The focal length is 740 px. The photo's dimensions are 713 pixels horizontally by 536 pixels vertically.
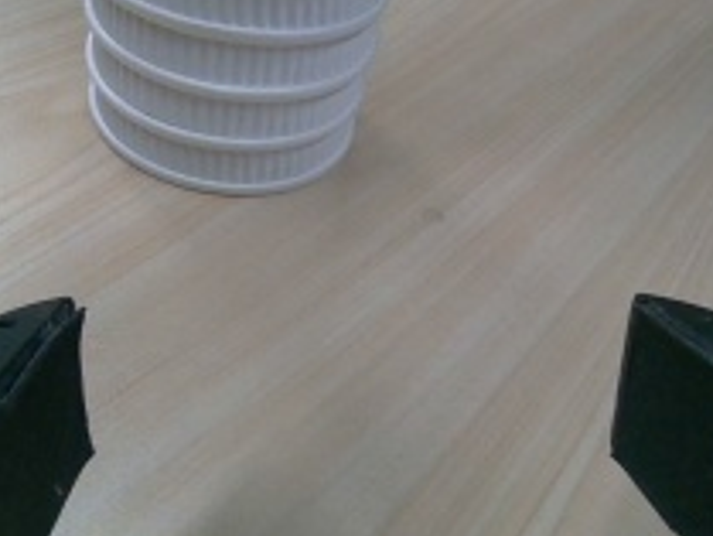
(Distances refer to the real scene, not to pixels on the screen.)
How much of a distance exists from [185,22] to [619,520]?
14.1 centimetres

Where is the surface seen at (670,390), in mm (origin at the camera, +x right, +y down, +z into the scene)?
(36, 14, 89)

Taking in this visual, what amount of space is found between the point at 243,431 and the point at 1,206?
86 millimetres

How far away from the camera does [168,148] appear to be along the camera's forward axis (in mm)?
188

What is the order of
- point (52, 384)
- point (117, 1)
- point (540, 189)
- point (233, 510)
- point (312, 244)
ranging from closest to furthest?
point (52, 384) → point (233, 510) → point (117, 1) → point (312, 244) → point (540, 189)

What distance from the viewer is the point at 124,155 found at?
0.20 meters

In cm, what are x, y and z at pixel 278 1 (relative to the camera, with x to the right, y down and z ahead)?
(-1.7, -5.8, 16.2)

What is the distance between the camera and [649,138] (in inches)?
10.41

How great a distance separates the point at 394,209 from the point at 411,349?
1.90 inches

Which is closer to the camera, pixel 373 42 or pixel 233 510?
pixel 233 510

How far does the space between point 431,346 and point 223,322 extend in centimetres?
5.0

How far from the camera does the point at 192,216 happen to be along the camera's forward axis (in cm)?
19.0

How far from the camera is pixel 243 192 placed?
198 millimetres

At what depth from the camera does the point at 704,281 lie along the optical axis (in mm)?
218

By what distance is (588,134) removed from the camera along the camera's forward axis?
0.26m

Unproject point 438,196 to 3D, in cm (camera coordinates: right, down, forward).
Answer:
(2.3, -2.0, 21.8)

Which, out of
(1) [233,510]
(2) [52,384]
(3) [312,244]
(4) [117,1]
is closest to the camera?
(2) [52,384]

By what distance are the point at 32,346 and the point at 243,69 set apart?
0.11 metres

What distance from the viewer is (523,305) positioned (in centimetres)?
19.5

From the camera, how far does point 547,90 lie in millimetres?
271

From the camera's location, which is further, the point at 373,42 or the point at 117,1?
the point at 373,42

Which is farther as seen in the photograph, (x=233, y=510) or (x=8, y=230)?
(x=8, y=230)

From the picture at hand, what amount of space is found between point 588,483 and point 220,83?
0.399 ft
